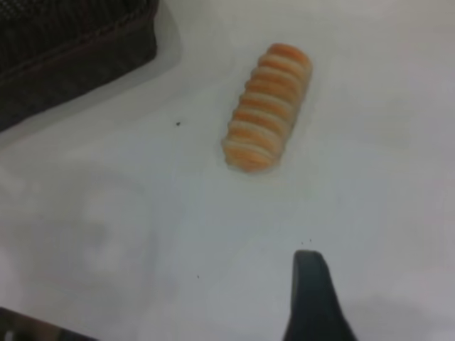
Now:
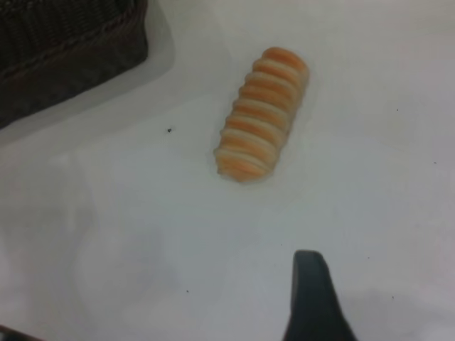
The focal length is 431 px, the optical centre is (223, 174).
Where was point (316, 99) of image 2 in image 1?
[319, 93]
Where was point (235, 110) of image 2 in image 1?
[242, 103]
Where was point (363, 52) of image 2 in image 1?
[364, 48]
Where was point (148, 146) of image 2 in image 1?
[158, 139]
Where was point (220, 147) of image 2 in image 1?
[228, 138]
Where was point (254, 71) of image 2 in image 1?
[260, 66]
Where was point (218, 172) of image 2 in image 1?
[226, 161]
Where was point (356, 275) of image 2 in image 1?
[359, 259]
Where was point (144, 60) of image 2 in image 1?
[154, 57]
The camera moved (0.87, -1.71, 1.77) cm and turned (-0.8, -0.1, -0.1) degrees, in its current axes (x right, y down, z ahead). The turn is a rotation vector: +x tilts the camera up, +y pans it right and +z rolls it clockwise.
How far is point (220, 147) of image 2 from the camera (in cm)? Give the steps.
Match in image 1: (228, 138)
Lens distortion: small
Corrected for the turn = (228, 138) rotated by (0.8, 0.1, 0.1) degrees = (229, 132)
Parallax in y = 132 - 147 = -15 px
Pixels from centre = 132 - 174 = -42 px
Depth = (focal length * move down - pixels from centre * move ahead) / parallax = (431 * (-1.71) - (-42) * 1.77) / (-15) = (-737.01 - (-74.34)) / (-15) = -662.67 / (-15) = 44.2 cm
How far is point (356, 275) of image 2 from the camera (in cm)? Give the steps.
Match in image 1: (359, 259)
Lens distortion: small
Corrected for the turn = (359, 259) rotated by (0.8, 0.1, 0.1) degrees = (359, 253)
Parallax in y = 253 - 275 = -22 px
Pixels from centre = 253 - 174 = 79 px
Depth = (focal length * move down - pixels from centre * move ahead) / parallax = (431 * (-1.71) - 79 * 1.77) / (-22) = (-737.01 - 139.83) / (-22) = -876.84 / (-22) = 39.9 cm
